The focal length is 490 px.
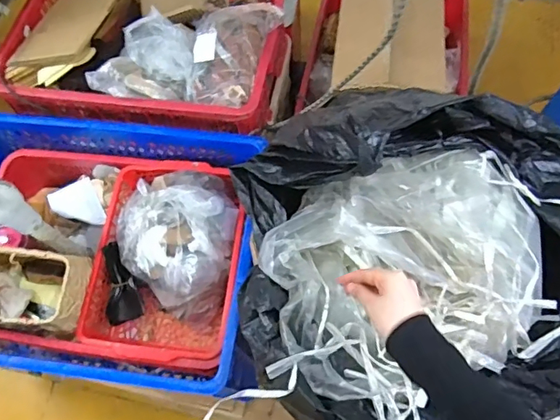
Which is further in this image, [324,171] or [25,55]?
[25,55]

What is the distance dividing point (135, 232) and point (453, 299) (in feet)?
2.01

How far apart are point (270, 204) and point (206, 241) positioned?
292mm

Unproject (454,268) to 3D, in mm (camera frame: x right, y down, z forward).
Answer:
(249, 83, 703)

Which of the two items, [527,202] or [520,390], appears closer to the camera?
[520,390]

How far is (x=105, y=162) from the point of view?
111.2 cm

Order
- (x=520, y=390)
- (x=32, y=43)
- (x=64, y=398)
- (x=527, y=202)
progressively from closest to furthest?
(x=520, y=390)
(x=527, y=202)
(x=32, y=43)
(x=64, y=398)

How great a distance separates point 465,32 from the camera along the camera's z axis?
4.311 ft

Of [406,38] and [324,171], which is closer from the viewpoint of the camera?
[324,171]

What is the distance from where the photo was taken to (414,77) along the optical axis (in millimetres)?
1053

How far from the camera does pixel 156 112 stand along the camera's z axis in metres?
1.02

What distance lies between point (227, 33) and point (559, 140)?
0.65m

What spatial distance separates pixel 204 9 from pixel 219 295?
615mm

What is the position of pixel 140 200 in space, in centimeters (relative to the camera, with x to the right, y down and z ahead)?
(-28.4, -1.8, 100.1)

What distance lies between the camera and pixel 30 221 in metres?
0.90

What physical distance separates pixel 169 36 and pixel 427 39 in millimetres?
578

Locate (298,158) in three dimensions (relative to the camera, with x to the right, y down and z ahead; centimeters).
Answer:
(2.8, -7.6, 73.0)

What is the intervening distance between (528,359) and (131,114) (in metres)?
0.89

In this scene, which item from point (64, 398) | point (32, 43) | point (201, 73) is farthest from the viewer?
point (64, 398)

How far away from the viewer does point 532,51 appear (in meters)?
2.08

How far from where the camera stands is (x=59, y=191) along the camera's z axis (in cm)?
117.6

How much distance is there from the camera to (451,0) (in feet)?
4.71

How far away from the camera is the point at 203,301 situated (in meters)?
1.02
